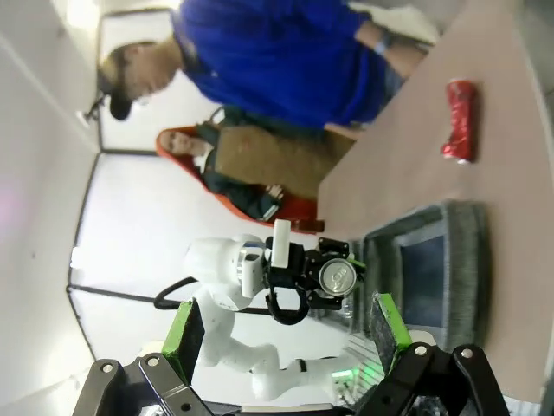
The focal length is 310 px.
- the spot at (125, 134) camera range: 1.86 m.
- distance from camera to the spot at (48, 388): 1.50 m.
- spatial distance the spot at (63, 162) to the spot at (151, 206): 1.00 m.
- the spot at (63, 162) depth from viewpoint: 2.00 m.
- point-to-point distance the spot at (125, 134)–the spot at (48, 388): 1.85 m.
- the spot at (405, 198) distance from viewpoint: 0.65 m.
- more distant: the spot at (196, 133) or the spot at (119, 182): The spot at (119, 182).
